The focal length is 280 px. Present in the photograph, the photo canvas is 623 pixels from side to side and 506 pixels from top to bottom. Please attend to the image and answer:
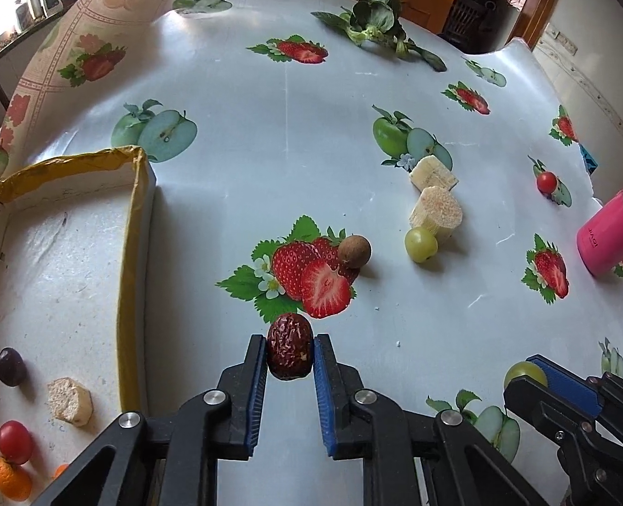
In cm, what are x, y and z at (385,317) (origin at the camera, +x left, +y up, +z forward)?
(-4.9, -4.2, 18.0)

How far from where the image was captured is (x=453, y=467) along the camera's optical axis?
0.155ft

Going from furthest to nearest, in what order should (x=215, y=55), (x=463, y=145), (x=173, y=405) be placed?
(x=463, y=145), (x=215, y=55), (x=173, y=405)

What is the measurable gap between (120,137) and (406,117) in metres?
0.289

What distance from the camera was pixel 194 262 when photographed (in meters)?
0.178

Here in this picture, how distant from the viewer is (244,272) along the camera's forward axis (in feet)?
0.593

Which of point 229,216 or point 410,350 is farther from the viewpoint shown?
point 229,216

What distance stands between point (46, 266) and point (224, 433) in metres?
0.208

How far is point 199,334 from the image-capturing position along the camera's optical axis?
157mm

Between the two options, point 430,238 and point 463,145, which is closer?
point 430,238

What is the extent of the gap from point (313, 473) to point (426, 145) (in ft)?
0.970

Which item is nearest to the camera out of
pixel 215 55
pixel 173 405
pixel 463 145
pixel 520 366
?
pixel 173 405

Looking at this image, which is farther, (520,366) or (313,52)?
(313,52)

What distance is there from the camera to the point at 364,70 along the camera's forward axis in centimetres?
28.8

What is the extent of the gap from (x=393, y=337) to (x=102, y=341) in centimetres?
19.0

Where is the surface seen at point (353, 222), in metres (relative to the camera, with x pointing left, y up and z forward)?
(-0.031, 0.023, 0.211)

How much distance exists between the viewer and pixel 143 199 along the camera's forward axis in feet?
0.535

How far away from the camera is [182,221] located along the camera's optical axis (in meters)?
0.190

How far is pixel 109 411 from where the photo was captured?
0.119 metres

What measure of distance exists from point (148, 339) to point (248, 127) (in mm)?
189

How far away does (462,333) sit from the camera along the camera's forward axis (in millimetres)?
180

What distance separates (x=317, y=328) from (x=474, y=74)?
20.29 inches

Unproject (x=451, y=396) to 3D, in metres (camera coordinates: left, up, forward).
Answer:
(-0.096, -0.094, 0.157)
